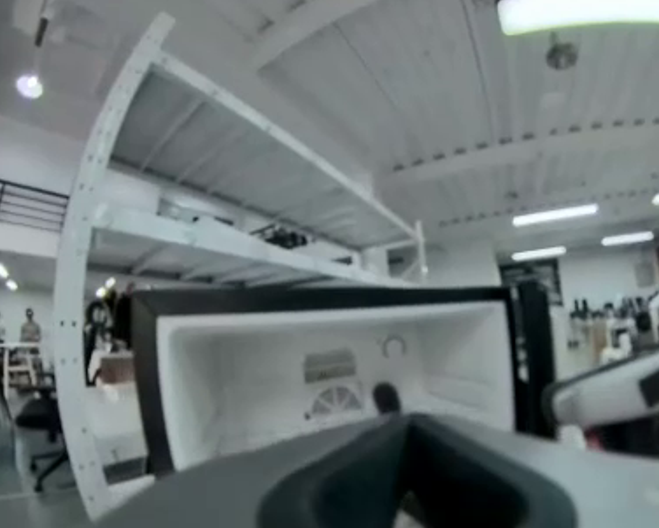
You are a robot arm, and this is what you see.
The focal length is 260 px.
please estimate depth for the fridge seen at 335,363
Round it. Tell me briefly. Close to 0.4 m.
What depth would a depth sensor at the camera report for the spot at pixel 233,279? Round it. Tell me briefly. Approximately 1.0 m.
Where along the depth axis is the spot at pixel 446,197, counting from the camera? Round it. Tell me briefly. Maybe 3.3 m.
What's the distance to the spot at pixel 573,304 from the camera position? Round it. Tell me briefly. About 3.9 m.
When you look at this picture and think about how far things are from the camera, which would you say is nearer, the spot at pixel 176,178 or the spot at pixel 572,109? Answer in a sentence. Pretty sure it's the spot at pixel 176,178.
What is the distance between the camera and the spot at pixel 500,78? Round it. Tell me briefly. 1.4 m from the camera.
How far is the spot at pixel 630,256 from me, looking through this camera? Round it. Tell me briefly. Looks like 3.1 m.
